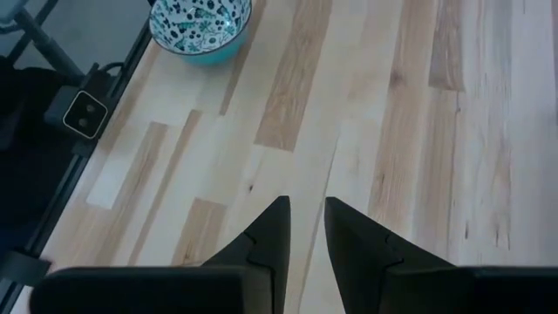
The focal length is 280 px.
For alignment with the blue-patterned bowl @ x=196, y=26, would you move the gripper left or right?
Left
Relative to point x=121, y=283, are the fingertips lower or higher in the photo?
Higher
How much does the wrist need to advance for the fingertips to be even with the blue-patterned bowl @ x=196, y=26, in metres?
0.301 metres
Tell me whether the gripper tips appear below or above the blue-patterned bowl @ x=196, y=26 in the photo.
Below
